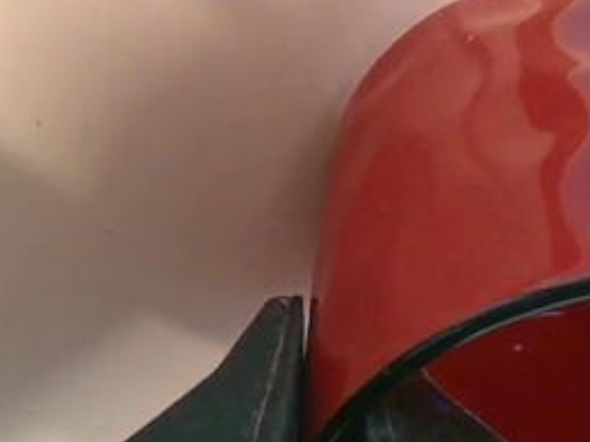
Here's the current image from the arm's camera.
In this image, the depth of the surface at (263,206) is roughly 7 inches.
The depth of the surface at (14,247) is 5 inches.
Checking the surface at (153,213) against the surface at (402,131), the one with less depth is the surface at (402,131).
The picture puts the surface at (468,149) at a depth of 4 inches.
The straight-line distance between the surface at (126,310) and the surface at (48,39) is 2 inches.
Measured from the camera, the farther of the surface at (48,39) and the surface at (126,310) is the surface at (126,310).
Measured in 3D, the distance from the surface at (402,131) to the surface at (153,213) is 2 inches.
